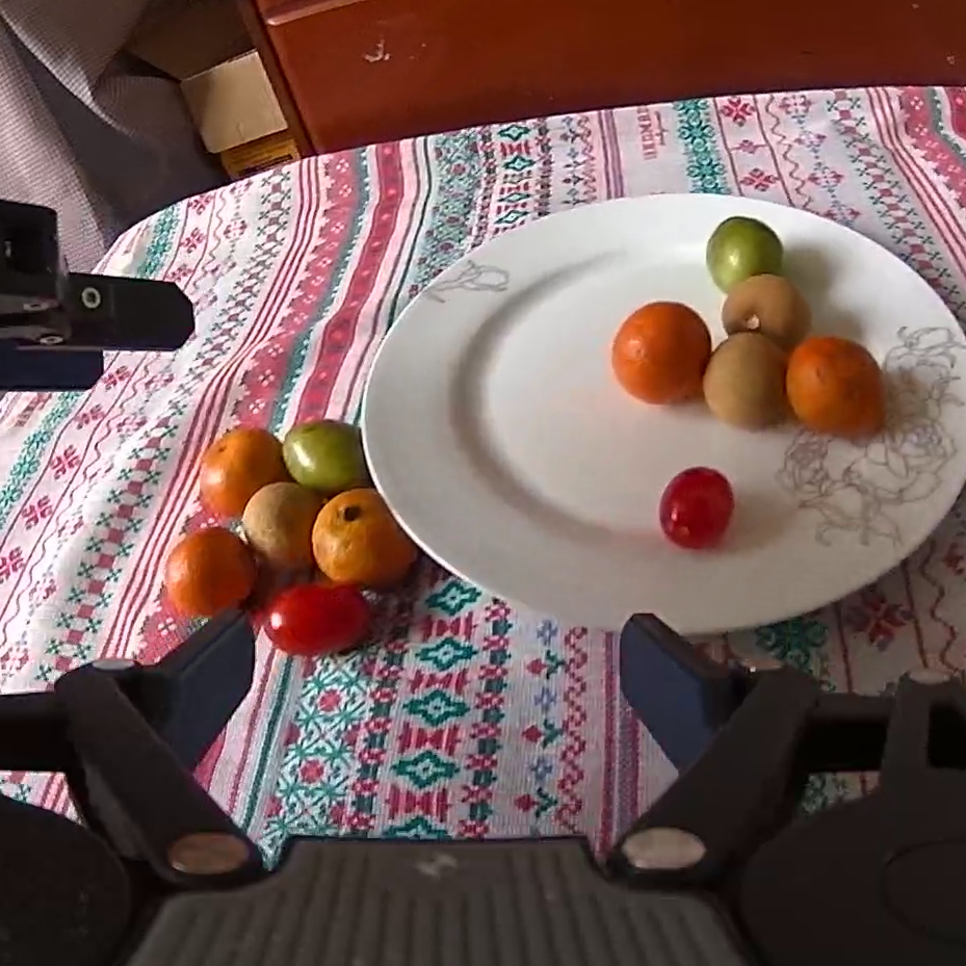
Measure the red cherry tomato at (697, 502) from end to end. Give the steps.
Physical size ~ 2.1 cm
Edges: (683, 547), (709, 469)
Size in the image = sqrt((709 - 683)**2 + (547 - 469)**2) = 82 px
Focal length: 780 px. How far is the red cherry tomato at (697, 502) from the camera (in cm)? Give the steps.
Depth = focal length * physical size / size in the image = 780 * 2.1 / 82 = 20.0 cm
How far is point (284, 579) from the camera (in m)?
0.239
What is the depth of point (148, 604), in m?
0.252
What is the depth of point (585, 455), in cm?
23.5
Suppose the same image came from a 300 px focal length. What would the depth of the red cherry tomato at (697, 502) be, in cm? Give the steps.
Depth = focal length * physical size / size in the image = 300 * 2.1 / 82 = 7.7 cm
